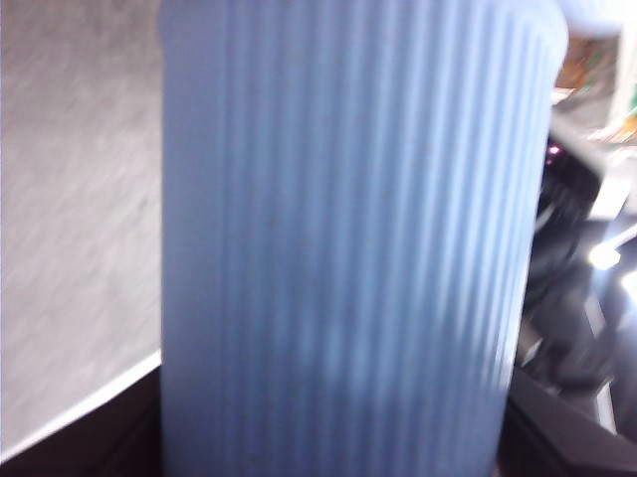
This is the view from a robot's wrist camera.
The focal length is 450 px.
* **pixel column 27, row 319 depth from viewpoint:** 24.1 centimeters
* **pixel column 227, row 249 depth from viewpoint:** 6.2 centimeters
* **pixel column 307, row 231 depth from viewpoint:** 5.9 centimeters
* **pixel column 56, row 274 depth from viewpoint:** 25.3 centimeters
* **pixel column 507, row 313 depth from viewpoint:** 7.1 centimeters
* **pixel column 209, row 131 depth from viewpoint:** 6.1 centimeters
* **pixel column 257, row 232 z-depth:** 6.0 centimeters
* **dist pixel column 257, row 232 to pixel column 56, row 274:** 24.1 centimeters
